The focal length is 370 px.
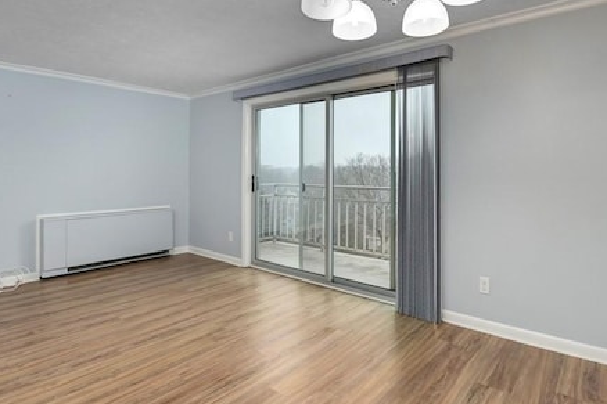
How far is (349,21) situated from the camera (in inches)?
67.1

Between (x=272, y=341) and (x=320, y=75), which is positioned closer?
(x=272, y=341)

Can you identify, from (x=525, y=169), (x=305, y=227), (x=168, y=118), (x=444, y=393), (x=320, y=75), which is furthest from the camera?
(x=168, y=118)

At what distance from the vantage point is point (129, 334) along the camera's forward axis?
2.94 meters

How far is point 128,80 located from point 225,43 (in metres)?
2.11

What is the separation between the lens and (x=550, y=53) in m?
2.37

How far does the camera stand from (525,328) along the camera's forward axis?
2.63 meters

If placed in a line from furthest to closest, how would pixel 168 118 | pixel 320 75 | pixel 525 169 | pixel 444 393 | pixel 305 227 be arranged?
pixel 168 118
pixel 305 227
pixel 320 75
pixel 525 169
pixel 444 393

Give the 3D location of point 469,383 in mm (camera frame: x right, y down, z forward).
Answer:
(973, 1050, 2185)

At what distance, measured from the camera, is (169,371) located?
2.41 m

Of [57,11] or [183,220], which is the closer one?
[57,11]

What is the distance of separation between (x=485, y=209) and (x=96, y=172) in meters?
4.47

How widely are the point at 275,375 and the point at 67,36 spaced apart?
3140mm

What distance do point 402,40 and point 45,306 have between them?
3975mm

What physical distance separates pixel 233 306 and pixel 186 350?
2.67ft

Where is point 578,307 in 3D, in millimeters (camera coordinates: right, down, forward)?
(1836, 696, 2405)

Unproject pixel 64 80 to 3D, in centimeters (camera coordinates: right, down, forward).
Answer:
(-279, -145, 437)

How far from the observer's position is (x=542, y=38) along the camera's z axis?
239 cm

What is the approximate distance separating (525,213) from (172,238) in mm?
4417

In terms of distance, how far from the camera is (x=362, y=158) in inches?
147

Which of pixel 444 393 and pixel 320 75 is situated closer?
pixel 444 393

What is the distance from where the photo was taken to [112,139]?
483cm

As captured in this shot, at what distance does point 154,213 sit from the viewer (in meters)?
5.13
